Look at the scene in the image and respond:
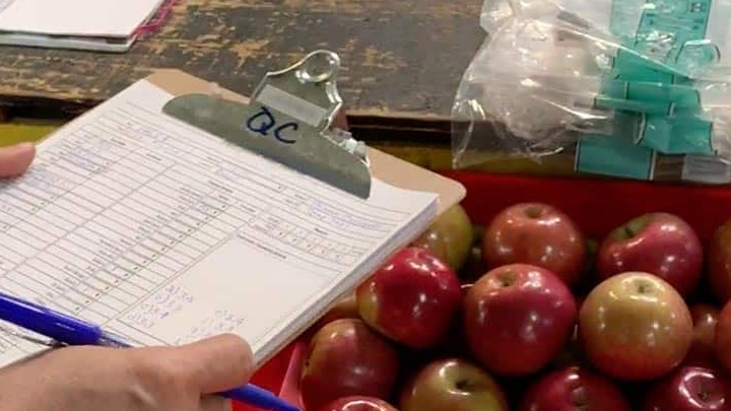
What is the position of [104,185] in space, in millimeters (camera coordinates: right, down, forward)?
(-208, -16, 995)

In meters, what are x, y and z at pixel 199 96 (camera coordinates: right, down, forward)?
(-0.14, -0.09, 1.10)

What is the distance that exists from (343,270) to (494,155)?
0.32m

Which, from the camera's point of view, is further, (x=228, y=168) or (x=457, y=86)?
(x=457, y=86)

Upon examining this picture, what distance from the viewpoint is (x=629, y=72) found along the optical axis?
3.62 feet

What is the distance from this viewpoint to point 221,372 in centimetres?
73

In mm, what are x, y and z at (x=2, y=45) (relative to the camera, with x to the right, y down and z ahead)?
(-374, -164, 1298)

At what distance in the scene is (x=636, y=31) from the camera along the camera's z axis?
3.82 ft

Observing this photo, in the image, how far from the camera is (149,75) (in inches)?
45.8

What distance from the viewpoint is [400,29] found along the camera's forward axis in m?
1.32

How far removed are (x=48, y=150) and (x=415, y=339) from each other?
343mm

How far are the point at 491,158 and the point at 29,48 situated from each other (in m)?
0.50

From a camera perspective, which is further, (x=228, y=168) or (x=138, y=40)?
(x=138, y=40)

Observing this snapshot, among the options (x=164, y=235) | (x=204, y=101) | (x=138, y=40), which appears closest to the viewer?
(x=164, y=235)

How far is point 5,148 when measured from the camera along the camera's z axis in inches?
39.3

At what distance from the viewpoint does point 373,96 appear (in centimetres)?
118

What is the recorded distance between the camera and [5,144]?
1.24m

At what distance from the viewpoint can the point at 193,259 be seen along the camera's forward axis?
90cm

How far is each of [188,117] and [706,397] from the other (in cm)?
49

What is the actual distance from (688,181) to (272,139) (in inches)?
14.8

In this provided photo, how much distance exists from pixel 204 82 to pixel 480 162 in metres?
0.26

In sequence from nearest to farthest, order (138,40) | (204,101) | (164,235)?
(164,235) < (204,101) < (138,40)

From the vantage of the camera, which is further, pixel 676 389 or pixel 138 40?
pixel 138 40
